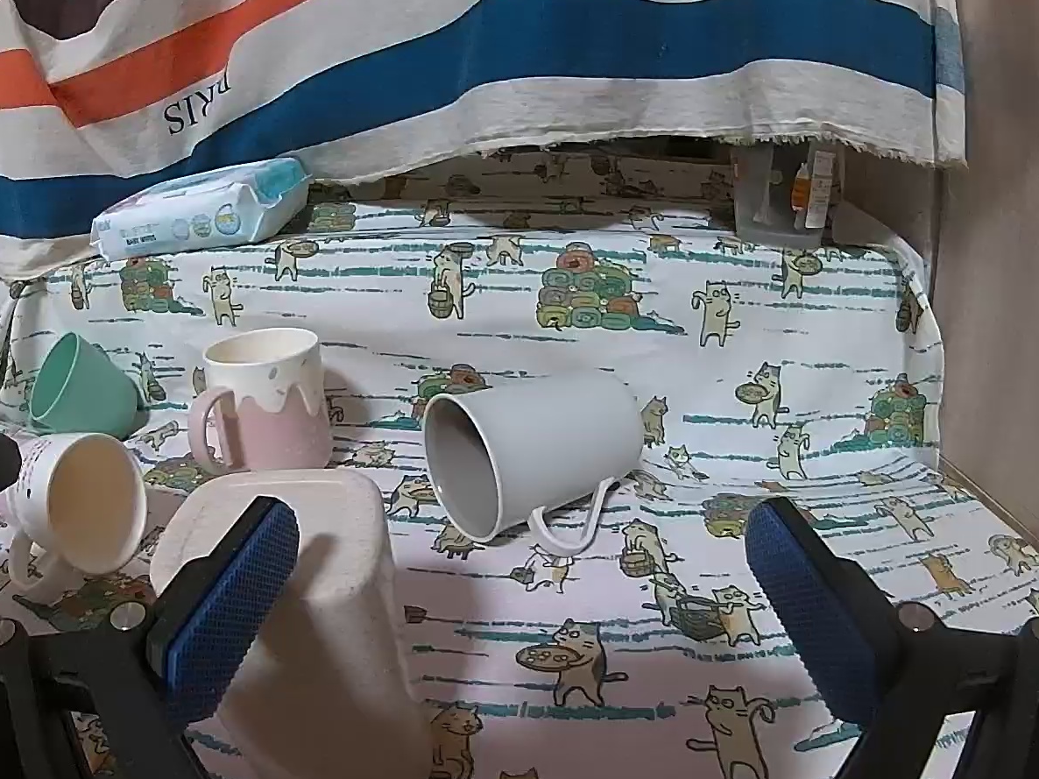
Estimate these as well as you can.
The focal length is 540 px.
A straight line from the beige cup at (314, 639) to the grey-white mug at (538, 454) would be 17 cm long.
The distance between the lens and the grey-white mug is 27 cm.
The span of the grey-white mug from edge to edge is 13 cm.
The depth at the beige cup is 11 cm.
